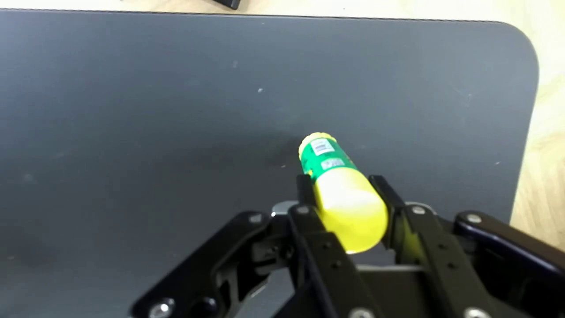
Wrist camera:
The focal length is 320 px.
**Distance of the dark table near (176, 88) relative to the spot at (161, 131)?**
3.7 cm

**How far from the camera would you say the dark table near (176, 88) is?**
25.4 cm

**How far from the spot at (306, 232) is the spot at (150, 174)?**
20.2 cm

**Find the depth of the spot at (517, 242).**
10.5 cm

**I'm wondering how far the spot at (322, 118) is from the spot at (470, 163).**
15.5 cm

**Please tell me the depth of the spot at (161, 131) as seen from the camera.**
26.1 cm

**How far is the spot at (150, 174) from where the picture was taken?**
27.0 cm

